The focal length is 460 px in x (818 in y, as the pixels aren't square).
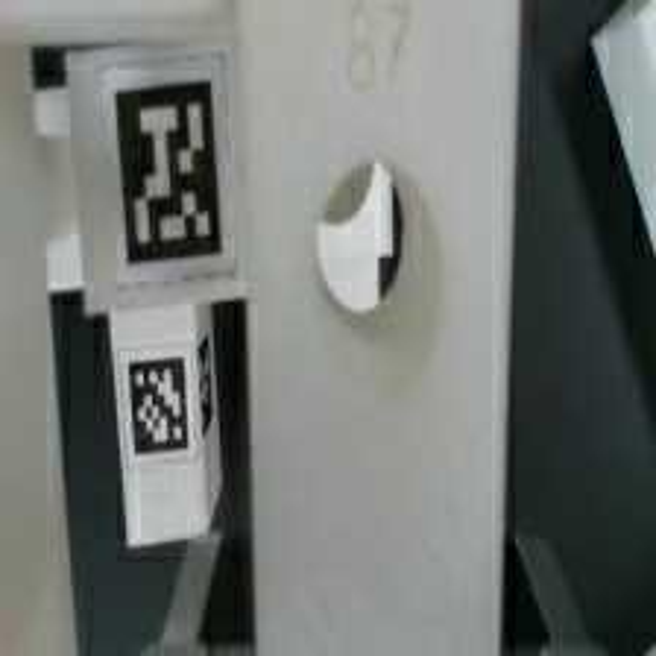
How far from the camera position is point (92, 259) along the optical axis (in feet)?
0.351

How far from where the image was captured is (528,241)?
7.76 inches

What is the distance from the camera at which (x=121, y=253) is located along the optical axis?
107 mm

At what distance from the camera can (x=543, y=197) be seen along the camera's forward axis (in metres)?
0.196

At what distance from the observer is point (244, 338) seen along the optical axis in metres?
0.202

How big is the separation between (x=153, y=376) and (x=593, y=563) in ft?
0.648

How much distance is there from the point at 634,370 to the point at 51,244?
0.729ft

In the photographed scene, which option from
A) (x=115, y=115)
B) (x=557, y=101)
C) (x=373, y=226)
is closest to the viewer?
(x=115, y=115)

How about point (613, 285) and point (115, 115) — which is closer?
point (115, 115)

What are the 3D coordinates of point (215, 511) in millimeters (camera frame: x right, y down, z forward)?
(-53, 48, 209)

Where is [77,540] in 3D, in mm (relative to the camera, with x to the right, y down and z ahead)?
(-115, 55, 210)

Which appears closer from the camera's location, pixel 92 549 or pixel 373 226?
pixel 373 226

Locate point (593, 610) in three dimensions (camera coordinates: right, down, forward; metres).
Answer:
(0.119, 0.074, 0.213)

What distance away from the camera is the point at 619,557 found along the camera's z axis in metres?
0.211

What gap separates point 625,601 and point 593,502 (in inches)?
1.28

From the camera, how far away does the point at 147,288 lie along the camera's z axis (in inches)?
4.20

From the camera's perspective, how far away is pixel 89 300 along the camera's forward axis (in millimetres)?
108

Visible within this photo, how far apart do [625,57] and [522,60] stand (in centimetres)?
3.6

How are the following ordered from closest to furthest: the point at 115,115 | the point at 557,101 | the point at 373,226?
the point at 115,115 < the point at 373,226 < the point at 557,101

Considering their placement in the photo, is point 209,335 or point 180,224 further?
point 209,335

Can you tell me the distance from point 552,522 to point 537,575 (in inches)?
5.77

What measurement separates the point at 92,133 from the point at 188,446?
0.318ft

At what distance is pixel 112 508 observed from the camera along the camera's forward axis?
0.685ft
